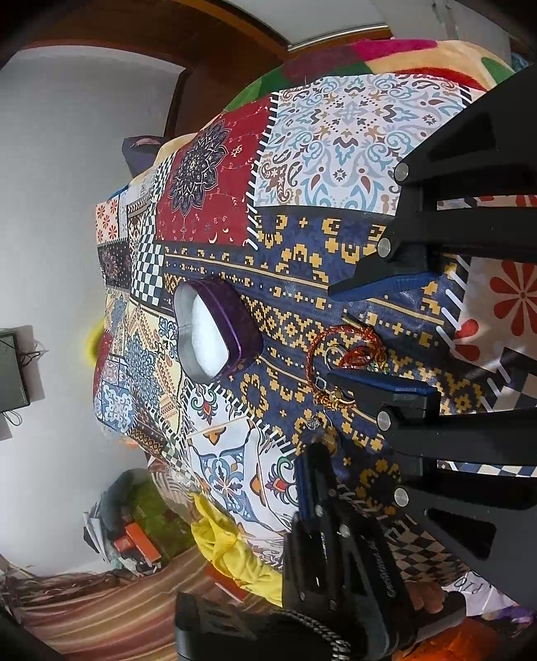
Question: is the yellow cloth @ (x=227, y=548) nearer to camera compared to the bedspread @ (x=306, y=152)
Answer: no

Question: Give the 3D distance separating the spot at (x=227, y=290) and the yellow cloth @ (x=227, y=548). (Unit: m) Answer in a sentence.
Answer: Measured point to point, the spot at (x=227, y=290) and the yellow cloth @ (x=227, y=548) are 0.673 metres apart.

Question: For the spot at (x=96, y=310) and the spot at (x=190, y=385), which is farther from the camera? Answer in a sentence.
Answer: Looking at the spot at (x=96, y=310) and the spot at (x=190, y=385), the one further back is the spot at (x=96, y=310).

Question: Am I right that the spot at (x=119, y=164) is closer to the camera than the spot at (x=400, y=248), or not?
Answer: no

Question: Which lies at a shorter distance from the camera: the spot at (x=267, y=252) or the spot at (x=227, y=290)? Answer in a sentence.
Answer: Between the spot at (x=267, y=252) and the spot at (x=227, y=290), the lens is nearest to the spot at (x=267, y=252).

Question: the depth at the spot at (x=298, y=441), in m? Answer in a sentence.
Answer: Along the camera's viewing axis, the spot at (x=298, y=441) is 0.195 metres out.

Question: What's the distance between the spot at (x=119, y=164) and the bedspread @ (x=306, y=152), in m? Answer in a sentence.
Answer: Measured in 3D, the distance from the spot at (x=119, y=164) to the bedspread @ (x=306, y=152) is 1.572 metres.

